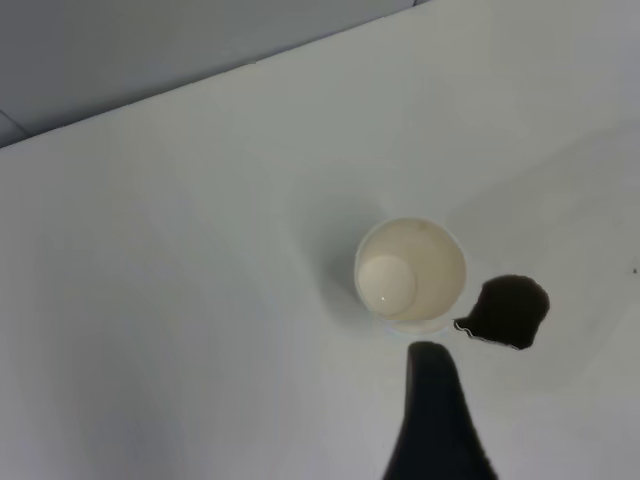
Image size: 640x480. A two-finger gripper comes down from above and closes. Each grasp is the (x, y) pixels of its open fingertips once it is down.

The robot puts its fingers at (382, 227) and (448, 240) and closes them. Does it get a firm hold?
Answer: No

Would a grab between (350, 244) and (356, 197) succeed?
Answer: No

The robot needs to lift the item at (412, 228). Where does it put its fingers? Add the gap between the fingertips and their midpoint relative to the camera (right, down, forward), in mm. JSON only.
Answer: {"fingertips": [[422, 268], [473, 281]], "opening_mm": 50, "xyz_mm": [113, 25, 571]}

